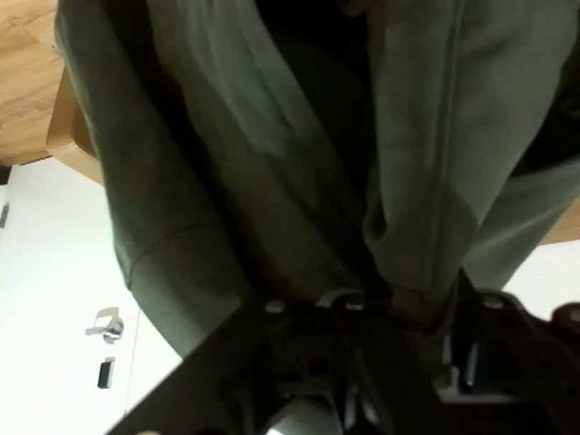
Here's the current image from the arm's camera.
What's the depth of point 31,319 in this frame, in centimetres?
228.3 centimetres
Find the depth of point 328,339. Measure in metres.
0.115 metres
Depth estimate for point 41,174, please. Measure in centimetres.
266.5 centimetres
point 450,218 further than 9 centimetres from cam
yes
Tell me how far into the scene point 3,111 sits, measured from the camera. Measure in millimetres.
2390 millimetres
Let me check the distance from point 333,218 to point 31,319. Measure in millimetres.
2442 millimetres
